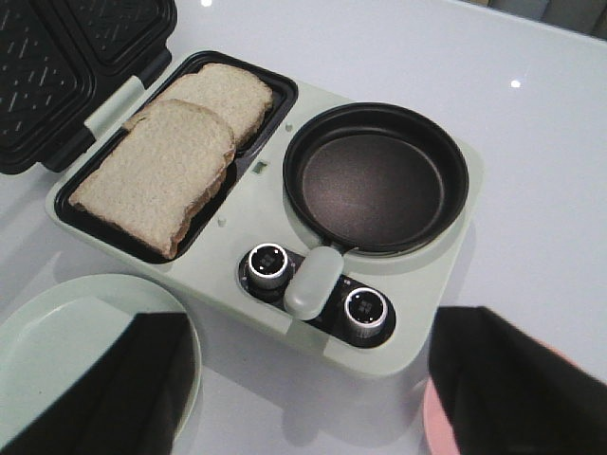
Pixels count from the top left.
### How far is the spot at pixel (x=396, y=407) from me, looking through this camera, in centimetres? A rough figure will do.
39 cm

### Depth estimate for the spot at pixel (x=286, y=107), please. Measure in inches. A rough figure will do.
19 in

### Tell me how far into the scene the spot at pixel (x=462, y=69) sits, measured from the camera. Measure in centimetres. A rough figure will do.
61 cm

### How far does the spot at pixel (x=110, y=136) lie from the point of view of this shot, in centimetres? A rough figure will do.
46 cm

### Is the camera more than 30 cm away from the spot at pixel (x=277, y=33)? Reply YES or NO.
YES

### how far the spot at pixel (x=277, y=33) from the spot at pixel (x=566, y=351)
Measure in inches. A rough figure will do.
20 in

